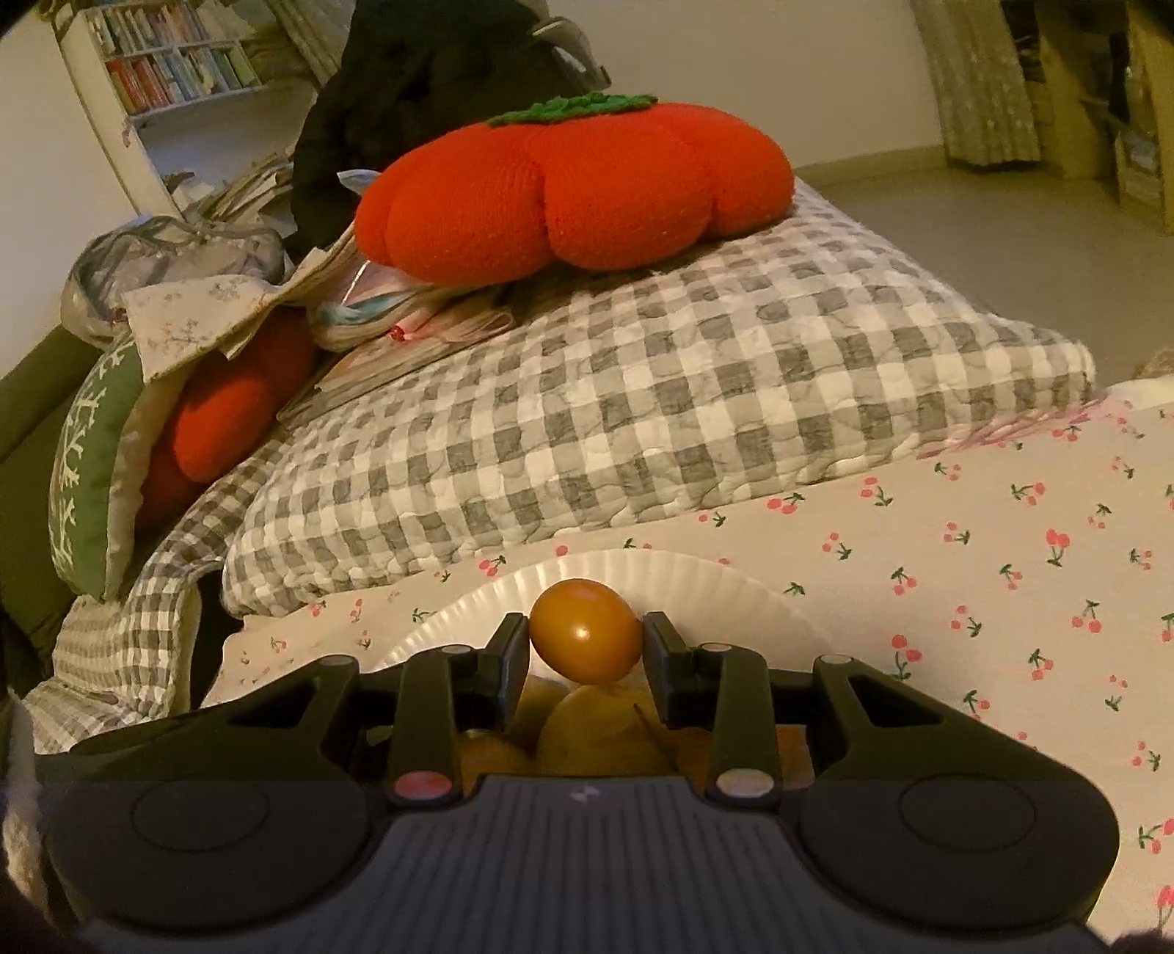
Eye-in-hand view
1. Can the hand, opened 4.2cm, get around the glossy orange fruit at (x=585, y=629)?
yep
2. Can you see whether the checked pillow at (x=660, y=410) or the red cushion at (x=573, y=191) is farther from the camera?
Looks like the red cushion.
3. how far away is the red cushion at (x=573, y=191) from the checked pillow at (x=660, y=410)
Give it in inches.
Somewhere around 6.1in.
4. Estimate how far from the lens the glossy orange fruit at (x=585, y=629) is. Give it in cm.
It's about 13.5cm away.
